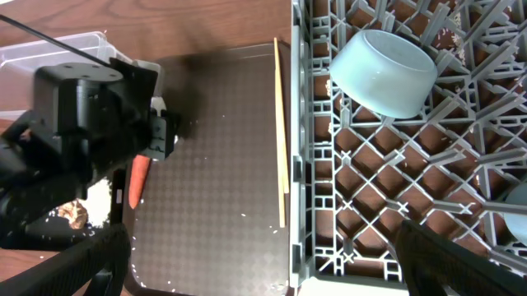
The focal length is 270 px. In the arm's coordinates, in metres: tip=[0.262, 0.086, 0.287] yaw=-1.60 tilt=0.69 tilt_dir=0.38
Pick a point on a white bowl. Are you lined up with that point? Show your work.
White bowl: at (383, 71)
Spot straight below the gripper: (325, 211)
Offset right in the image ~ 0.069 m
Offset up in the image ~ 0.140 m
Image right, in the arm's axes = (cos(yaw), sin(yaw)) = (cos(-1.60), sin(-1.60)) = (-0.029, -1.000)
Image up, in the arm's axes = (-sin(yaw), cos(yaw)) = (1.000, -0.029)
Move = offset right * image right + offset up * image up = 0.069 * (-0.029, -1.000) + 0.140 * (1.000, -0.029) = (0.138, -0.073) m
Target = tip + move = (0.262, 0.086) + (0.138, -0.073) = (0.400, 0.013) m
Distance to move = sqrt(0.138**2 + (-0.073)**2) = 0.156 m
Lined up (within 0.02 m)? 0.156 >= 0.02, so no
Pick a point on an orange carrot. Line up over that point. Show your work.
Orange carrot: at (136, 175)
Spot straight below the gripper: (325, 211)
Offset right in the image ~ -0.310 m
Offset up in the image ~ 0.052 m
Image right, in the arm's axes = (cos(yaw), sin(yaw)) = (cos(-1.60), sin(-1.60)) = (-0.029, -1.000)
Image up, in the arm's axes = (-sin(yaw), cos(yaw)) = (1.000, -0.029)
Move = offset right * image right + offset up * image up = -0.310 * (-0.029, -1.000) + 0.052 * (1.000, -0.029) = (0.061, 0.308) m
Target = tip + move = (0.262, 0.086) + (0.061, 0.308) = (0.323, 0.394) m
Distance to move = sqrt(0.061**2 + 0.308**2) = 0.314 m
Lined up before moving (within 0.02 m)? 0.314 >= 0.02, so no
